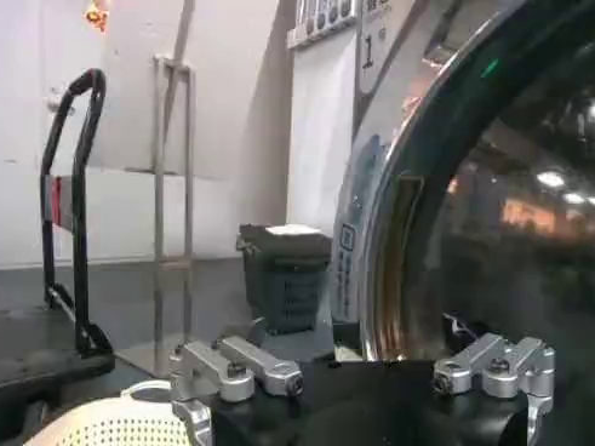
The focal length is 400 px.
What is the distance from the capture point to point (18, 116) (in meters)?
2.651

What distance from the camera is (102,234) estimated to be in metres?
2.823

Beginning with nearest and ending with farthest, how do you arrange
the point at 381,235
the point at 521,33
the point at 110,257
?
the point at 521,33 < the point at 381,235 < the point at 110,257

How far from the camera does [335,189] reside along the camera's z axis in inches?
69.42

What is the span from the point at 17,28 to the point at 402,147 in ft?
10.315

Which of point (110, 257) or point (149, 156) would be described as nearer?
point (149, 156)

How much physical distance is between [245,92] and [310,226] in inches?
26.89

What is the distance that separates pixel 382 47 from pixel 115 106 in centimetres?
112.9

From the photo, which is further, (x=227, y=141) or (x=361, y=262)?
(x=227, y=141)

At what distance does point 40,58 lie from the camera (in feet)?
8.776

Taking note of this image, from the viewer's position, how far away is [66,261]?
8.888 ft

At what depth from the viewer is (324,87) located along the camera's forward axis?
182.5 centimetres

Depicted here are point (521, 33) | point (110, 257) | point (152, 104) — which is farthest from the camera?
point (110, 257)

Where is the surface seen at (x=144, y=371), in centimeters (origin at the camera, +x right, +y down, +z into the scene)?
(-49.1, 48.1, 132.0)

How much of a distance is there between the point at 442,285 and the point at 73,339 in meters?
1.070

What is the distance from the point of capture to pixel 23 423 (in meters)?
0.906

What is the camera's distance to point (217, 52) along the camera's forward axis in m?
1.459

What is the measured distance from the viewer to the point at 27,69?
2649 mm

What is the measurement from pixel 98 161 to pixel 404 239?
1.228m

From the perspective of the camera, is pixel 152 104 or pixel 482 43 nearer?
pixel 482 43

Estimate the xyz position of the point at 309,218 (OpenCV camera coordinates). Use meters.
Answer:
(0.064, -0.020, 1.951)

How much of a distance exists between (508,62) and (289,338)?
1.514 metres

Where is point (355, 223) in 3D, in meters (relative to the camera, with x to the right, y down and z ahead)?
(0.052, 0.001, 0.346)
